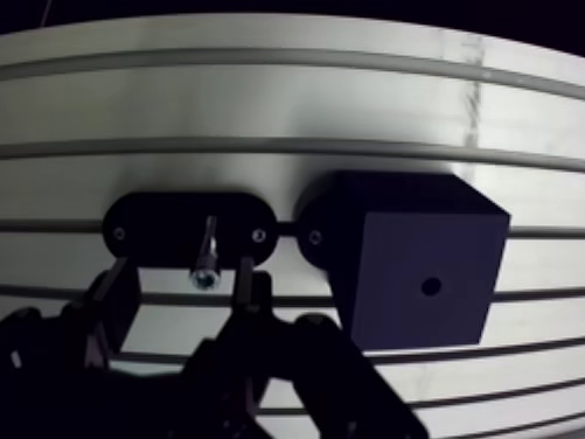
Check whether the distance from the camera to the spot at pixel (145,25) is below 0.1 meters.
no
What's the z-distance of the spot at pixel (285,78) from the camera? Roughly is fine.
~24 centimeters
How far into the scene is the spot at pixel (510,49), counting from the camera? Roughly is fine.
~23 centimeters
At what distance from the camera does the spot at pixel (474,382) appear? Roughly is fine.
~32 centimeters
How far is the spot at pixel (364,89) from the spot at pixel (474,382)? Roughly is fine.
~24 centimeters
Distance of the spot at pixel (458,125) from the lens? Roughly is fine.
~25 centimeters
